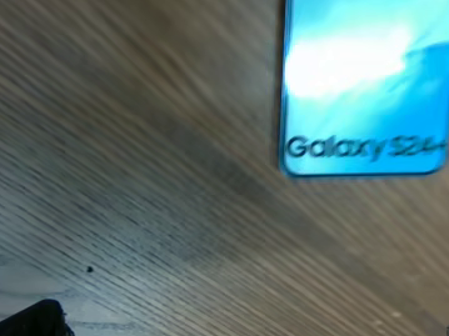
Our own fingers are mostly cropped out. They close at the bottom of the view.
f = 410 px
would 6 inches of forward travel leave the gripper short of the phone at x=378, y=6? no
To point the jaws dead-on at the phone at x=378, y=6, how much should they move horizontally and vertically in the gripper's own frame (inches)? right by 1.7 inches, up by 2.5 inches
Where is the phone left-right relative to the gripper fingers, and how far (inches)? right by 1.7 inches
